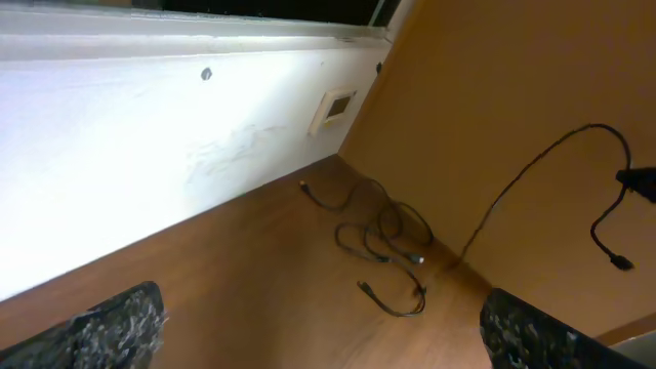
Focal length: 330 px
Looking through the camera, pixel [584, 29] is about 64.7 cm away.
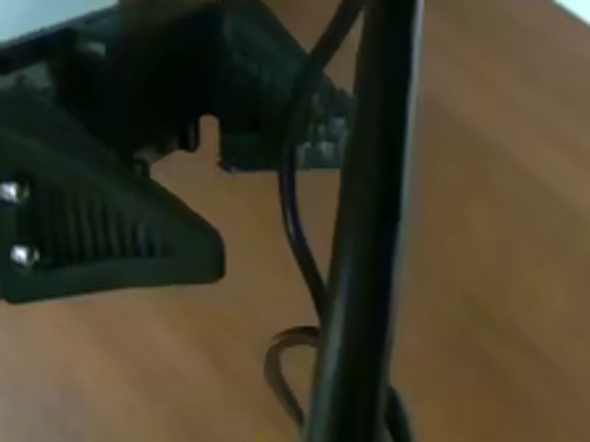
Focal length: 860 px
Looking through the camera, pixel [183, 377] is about 60.6 cm away.
